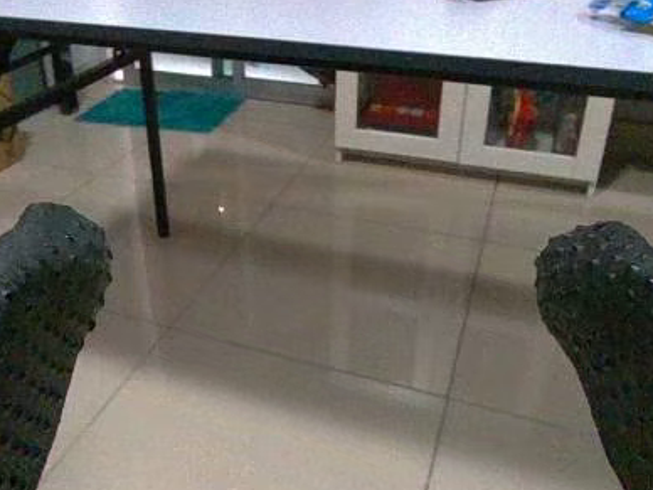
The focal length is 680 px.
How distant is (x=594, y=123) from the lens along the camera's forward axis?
159.9 centimetres

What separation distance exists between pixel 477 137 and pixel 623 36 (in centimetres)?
112.2

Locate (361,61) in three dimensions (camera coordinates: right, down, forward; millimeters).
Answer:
(30, -165, 603)

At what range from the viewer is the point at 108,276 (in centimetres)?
10.1

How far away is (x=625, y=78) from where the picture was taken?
0.528 m

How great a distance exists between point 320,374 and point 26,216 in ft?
3.608

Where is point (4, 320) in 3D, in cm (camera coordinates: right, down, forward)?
(-3.3, 0.8, 6.8)

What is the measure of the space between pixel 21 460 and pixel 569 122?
1708mm

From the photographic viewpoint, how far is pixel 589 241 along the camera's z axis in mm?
97

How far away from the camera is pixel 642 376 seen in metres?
0.084

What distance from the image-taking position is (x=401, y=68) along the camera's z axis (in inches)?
23.59

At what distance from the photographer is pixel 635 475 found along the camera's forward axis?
0.088 metres

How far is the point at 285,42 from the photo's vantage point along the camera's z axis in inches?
24.55

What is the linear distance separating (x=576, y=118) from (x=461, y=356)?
733 mm

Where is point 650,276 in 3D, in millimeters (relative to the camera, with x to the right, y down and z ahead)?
(37, 4, 82)

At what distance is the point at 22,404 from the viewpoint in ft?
0.244

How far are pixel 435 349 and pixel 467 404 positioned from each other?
0.437ft
